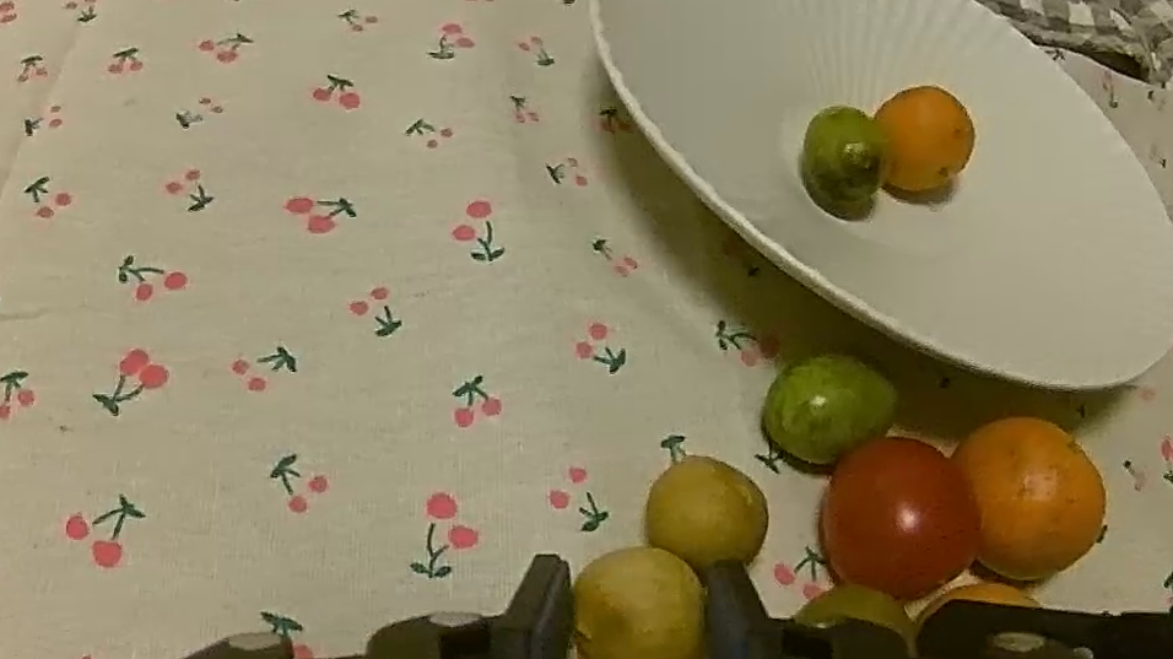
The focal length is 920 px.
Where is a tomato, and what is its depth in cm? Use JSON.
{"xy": [899, 516], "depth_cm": 19.0}
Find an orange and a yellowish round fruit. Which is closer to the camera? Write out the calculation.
Orange: pixel (928, 128), depth ~ 27.3 cm
Yellowish round fruit: pixel (641, 604), depth ~ 16.1 cm
Comparison: 16.1 < 27.3
Answer: yellowish round fruit
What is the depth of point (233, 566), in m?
0.162
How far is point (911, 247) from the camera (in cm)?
27.8
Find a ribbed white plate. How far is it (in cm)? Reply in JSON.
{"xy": [736, 28], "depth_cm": 29.2}
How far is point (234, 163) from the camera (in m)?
0.218
